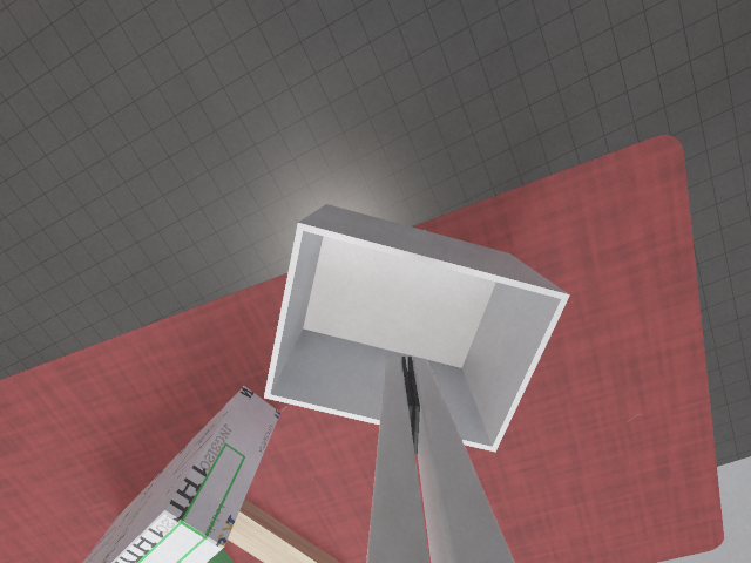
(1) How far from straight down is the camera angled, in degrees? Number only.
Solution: 18
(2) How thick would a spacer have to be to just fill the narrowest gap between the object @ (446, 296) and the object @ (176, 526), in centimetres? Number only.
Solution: 5.8
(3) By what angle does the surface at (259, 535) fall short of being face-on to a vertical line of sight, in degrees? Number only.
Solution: 0
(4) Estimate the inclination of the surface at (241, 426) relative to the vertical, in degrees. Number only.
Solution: 0
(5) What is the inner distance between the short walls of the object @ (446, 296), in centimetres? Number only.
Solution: 10.4
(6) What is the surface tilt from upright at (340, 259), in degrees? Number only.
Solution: 90
